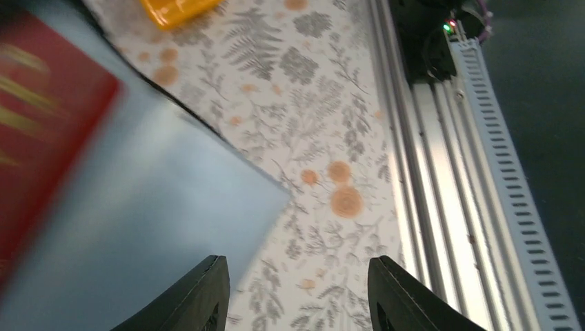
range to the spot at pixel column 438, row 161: 38.4cm.
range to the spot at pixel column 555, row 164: 37.4cm.
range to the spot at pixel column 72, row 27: 7.2cm.
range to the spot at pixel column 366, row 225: 35.7cm.
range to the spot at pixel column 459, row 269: 33.2cm.
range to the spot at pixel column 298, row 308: 32.3cm.
